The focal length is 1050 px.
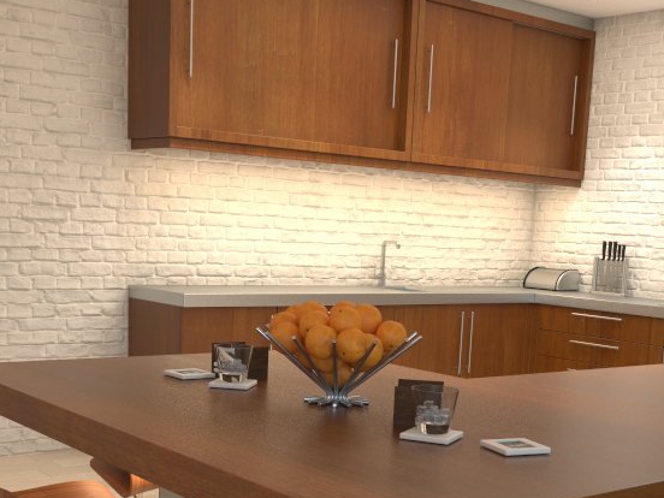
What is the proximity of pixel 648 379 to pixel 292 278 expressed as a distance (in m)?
3.93

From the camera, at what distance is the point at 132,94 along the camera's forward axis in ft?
19.5

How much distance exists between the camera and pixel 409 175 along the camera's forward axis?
7246mm

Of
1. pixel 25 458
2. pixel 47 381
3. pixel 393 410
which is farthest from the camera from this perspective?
pixel 25 458

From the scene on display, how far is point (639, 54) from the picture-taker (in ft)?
24.1

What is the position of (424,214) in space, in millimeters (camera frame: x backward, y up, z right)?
(-7344, 228, 636)

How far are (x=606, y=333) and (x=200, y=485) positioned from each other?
5.39 m

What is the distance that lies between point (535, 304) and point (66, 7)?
11.4ft

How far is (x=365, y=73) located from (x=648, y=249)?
2321 millimetres

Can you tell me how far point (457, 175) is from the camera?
6917 millimetres

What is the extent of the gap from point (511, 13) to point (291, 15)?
173 cm

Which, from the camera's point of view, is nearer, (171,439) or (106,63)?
(171,439)

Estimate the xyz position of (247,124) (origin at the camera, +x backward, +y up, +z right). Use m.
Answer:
(-5.95, 0.66, -0.46)

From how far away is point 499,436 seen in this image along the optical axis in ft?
6.57

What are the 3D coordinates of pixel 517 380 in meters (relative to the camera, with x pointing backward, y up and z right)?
(-2.79, -0.35, 0.50)

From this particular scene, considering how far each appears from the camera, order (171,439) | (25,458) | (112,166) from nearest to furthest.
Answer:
(171,439) → (25,458) → (112,166)

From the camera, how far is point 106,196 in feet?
19.4

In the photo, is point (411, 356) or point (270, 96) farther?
point (411, 356)

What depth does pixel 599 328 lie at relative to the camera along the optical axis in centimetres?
674

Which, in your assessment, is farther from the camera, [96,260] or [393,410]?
[96,260]

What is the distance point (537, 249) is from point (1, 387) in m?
6.07

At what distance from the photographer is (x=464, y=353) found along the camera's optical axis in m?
6.82

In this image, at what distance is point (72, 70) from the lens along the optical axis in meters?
5.78
